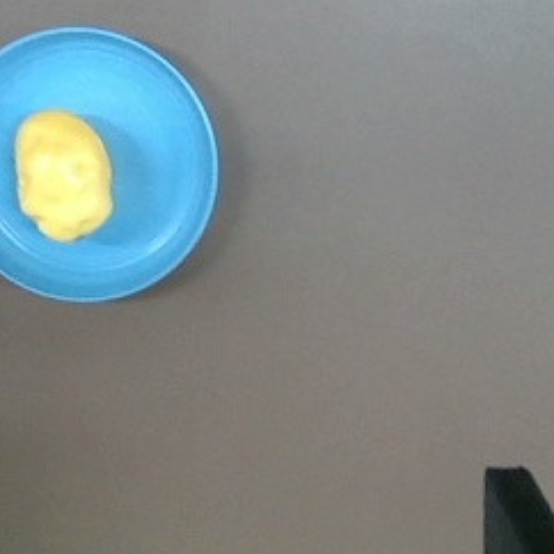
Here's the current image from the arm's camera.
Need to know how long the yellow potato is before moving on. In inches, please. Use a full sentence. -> The span of the yellow potato along its longest direction is 3.6 inches.
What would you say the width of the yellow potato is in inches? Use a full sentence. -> For the yellow potato, the width is 2.4 inches.
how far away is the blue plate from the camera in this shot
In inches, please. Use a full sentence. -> From where the picture was taken, the blue plate is about 25.1 inches away.
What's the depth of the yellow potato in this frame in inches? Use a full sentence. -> Relative to the camera, the yellow potato sits at a depth of 23.6 inches.
